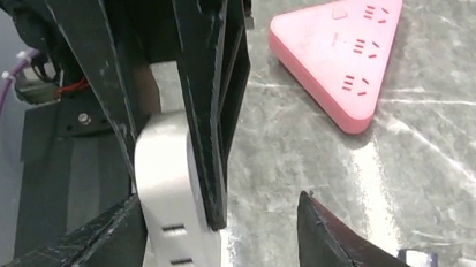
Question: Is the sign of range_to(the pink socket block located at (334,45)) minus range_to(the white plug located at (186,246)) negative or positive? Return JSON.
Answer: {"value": "positive"}

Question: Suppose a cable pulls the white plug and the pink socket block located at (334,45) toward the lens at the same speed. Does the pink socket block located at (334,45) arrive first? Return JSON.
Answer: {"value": "no"}

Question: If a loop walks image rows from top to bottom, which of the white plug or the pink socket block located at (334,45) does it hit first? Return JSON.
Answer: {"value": "the pink socket block"}

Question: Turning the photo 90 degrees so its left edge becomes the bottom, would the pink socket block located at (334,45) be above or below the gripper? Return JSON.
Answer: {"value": "above"}

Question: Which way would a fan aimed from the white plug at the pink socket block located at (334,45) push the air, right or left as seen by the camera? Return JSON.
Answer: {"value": "right"}

